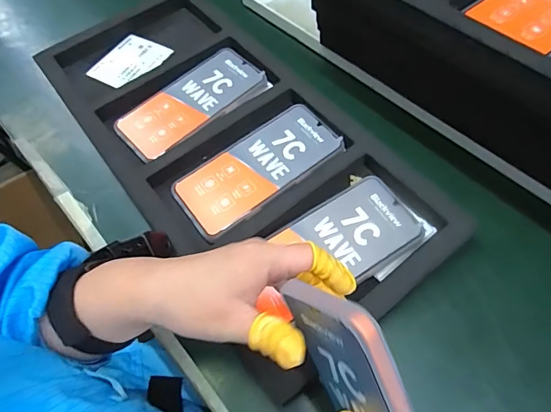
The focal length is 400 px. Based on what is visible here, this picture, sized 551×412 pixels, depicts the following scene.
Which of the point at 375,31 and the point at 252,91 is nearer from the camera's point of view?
the point at 375,31

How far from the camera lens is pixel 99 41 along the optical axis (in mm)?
524

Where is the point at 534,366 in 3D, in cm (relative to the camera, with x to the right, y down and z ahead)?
(20.2, 12.5, 31.1)

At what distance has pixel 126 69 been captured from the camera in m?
0.503

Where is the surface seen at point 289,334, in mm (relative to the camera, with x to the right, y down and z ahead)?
(8, 69, 216)

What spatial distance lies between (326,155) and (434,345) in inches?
7.71

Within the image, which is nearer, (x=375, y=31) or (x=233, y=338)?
(x=233, y=338)

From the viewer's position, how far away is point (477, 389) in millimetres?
306

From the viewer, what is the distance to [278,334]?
21.9 centimetres

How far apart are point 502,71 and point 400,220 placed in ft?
0.466

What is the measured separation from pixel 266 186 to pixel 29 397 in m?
0.243

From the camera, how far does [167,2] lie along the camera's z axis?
543 millimetres

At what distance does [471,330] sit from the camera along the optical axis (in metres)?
0.327

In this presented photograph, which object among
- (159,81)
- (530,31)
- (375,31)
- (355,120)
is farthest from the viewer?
(159,81)

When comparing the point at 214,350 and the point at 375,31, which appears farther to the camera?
the point at 375,31

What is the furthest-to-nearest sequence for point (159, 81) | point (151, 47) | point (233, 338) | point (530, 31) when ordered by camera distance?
1. point (151, 47)
2. point (159, 81)
3. point (530, 31)
4. point (233, 338)

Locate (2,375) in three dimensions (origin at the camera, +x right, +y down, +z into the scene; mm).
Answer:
(-140, 87, 215)

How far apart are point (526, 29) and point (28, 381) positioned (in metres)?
0.409

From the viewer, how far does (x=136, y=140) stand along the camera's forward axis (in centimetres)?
43.6

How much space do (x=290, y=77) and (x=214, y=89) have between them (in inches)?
3.43

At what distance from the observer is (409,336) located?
328 millimetres

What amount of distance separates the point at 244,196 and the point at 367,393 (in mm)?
228

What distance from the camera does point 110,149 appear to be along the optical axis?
0.430 m
